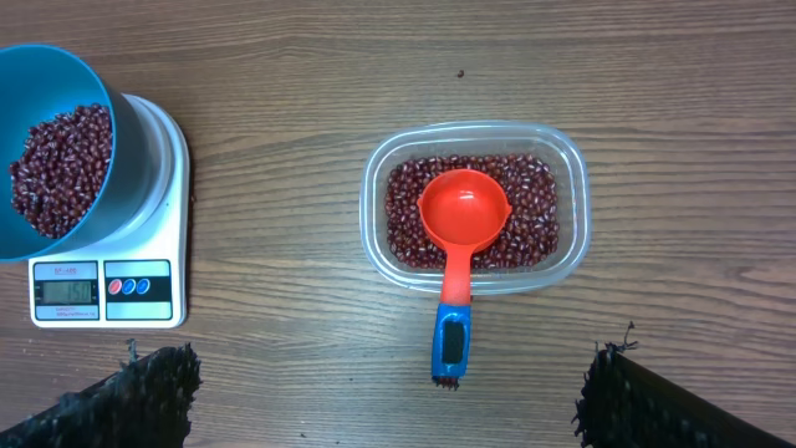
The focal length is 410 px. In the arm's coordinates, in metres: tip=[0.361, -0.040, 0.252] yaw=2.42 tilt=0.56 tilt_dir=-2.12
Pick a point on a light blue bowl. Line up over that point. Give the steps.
Light blue bowl: pixel (51, 82)
Going straight down, the gripper lands at: (427, 298)
Error right in the picture ≈ -0.319 m
Error up in the picture ≈ 0.183 m
Picture right, in the arm's axes = (cos(yaw), sin(yaw)) = (cos(2.42), sin(2.42)) = (-0.751, 0.661)
Picture up, in the arm's axes = (-sin(yaw), cos(yaw)) = (-0.661, -0.751)
Move = error right * picture right + error up * picture up = -0.319 * (-0.751, 0.661) + 0.183 * (-0.661, -0.751) = (0.119, -0.348) m
Goal = tip + move = (0.361, -0.040) + (0.119, -0.348) = (0.480, -0.388) m
Distance to move = sqrt(0.119^2 + (-0.348)^2) = 0.368 m
Lined up already (within 0.02 m)? 0.368 >= 0.02, so no
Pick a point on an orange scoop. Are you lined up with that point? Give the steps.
Orange scoop: pixel (463, 203)
Going straight down, the gripper lands at: (427, 298)
Error right in the picture ≈ 0.030 m
Error up in the picture ≈ 0.075 m
Picture right, in the arm's axes = (cos(yaw), sin(yaw)) = (cos(2.42), sin(2.42)) = (-0.751, 0.661)
Picture up, in the arm's axes = (-sin(yaw), cos(yaw)) = (-0.661, -0.751)
Move = error right * picture right + error up * picture up = 0.030 * (-0.751, 0.661) + 0.075 * (-0.661, -0.751) = (-0.072, -0.036) m
Goal = tip + move = (0.361, -0.040) + (-0.072, -0.036) = (0.289, -0.076) m
Distance to move = sqrt((-0.072)^2 + (-0.036)^2) = 0.080 m
Lined up (within 0.02 m)? 0.080 >= 0.02, so no
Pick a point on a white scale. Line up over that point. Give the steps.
White scale: pixel (108, 285)
Going straight down, the gripper lands at: (427, 298)
Error right in the picture ≈ -0.294 m
Error up in the picture ≈ 0.008 m
Picture right, in the arm's axes = (cos(yaw), sin(yaw)) = (cos(2.42), sin(2.42)) = (-0.751, 0.661)
Picture up, in the arm's axes = (-sin(yaw), cos(yaw)) = (-0.661, -0.751)
Move = error right * picture right + error up * picture up = -0.294 * (-0.751, 0.661) + 0.008 * (-0.661, -0.751) = (0.216, -0.200) m
Goal = tip + move = (0.361, -0.040) + (0.216, -0.200) = (0.577, -0.240) m
Distance to move = sqrt(0.216^2 + (-0.200)^2) = 0.294 m
Lined up already (within 0.02 m)? 0.294 >= 0.02, so no
